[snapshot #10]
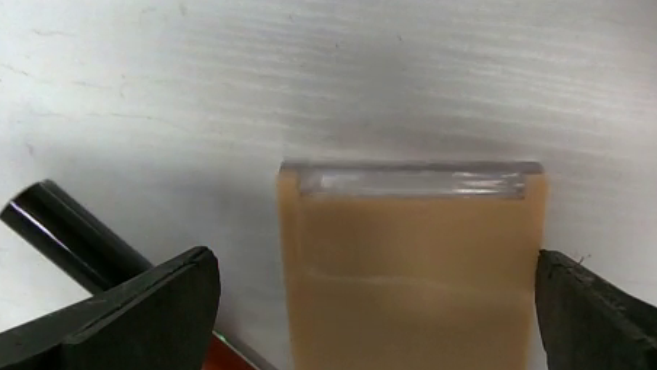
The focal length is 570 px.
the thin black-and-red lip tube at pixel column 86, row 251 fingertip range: 7.6 centimetres
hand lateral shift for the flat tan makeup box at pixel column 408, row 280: right 0.9 centimetres
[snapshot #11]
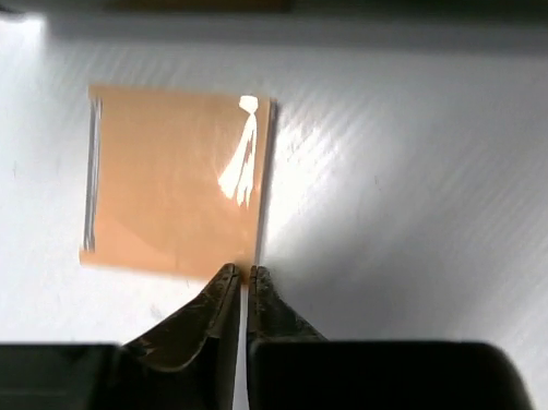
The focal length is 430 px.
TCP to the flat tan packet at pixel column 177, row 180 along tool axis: 3.3 centimetres
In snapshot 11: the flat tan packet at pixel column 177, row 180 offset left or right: left 2.6 centimetres
